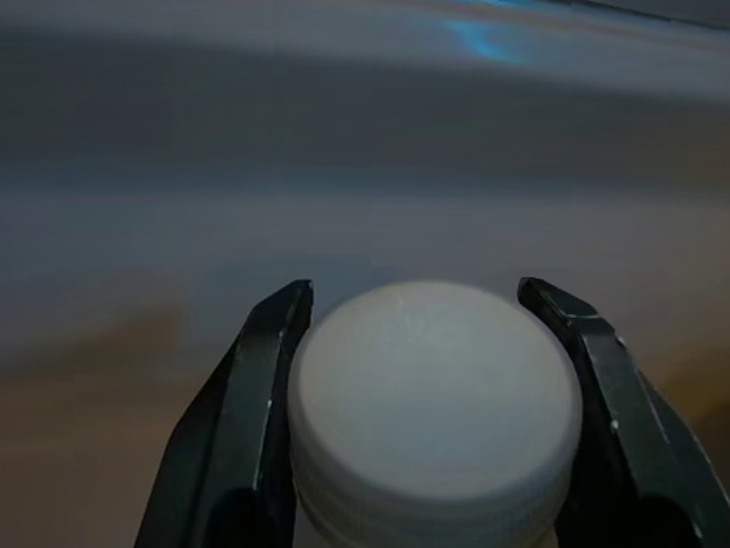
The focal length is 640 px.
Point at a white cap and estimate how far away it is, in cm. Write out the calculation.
Position in the image: (436, 416)
Endpoints: (293, 435), (578, 435)
Span in the image = 578 - 293 = 285 px
Actual span ≈ 3.2 cm
Depth = focal length · actual span / span in the image = 640 · 3.2 / 285 = 7.2 cm
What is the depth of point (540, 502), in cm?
6.7
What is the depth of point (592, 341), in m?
0.081
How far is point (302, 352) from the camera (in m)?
0.080
